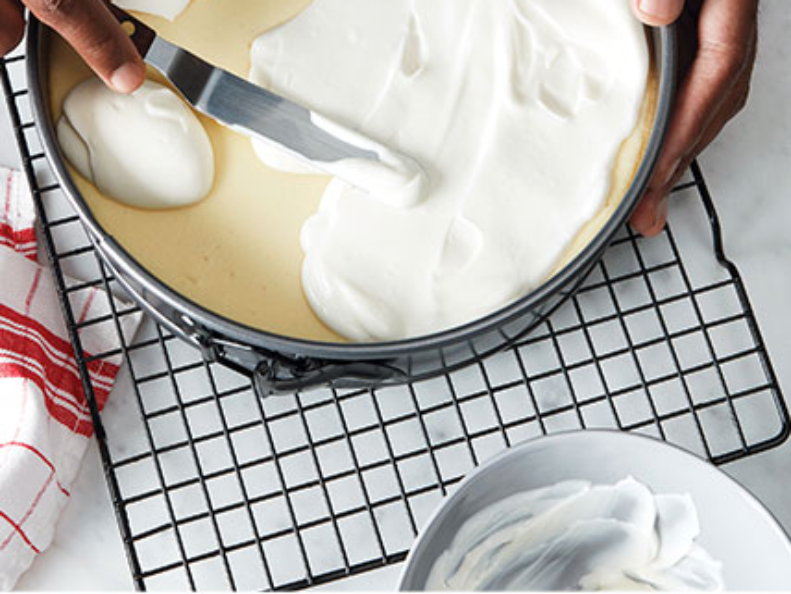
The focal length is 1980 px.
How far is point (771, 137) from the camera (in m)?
0.836
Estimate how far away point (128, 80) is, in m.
0.685
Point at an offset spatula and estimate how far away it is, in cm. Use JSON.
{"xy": [278, 119], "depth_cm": 69.8}
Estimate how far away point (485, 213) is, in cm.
69.8
